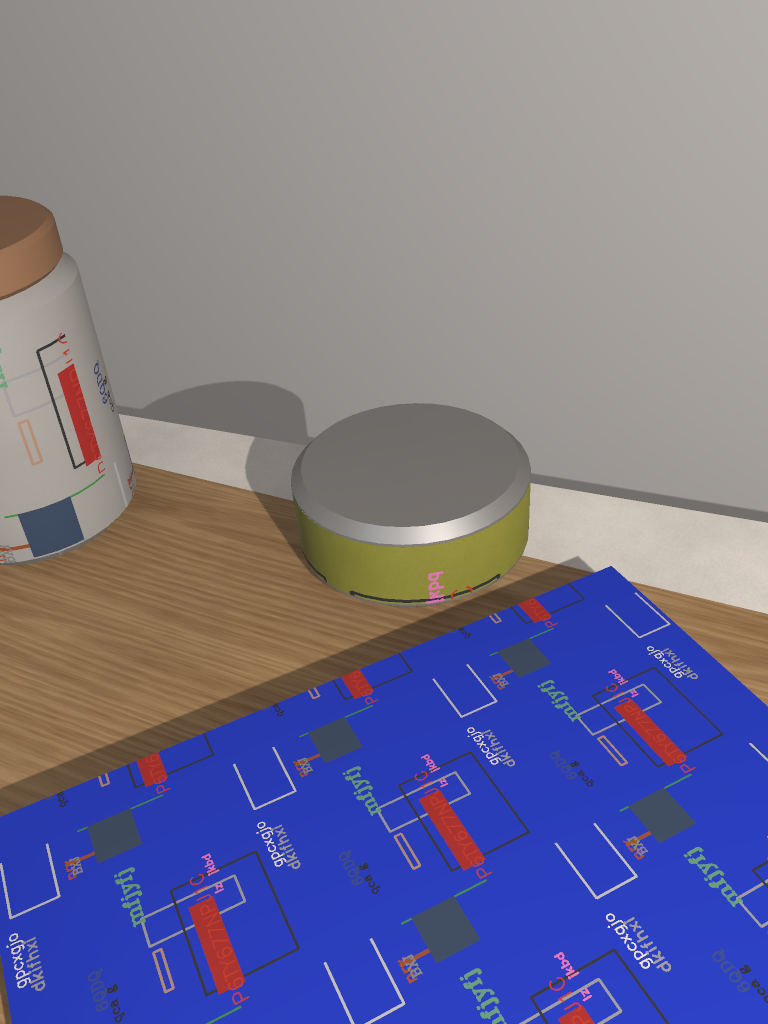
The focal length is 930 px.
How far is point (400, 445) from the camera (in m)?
0.336
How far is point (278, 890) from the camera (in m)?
0.226
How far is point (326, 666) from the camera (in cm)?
30.0
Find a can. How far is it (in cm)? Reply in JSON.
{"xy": [412, 504], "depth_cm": 30.8}
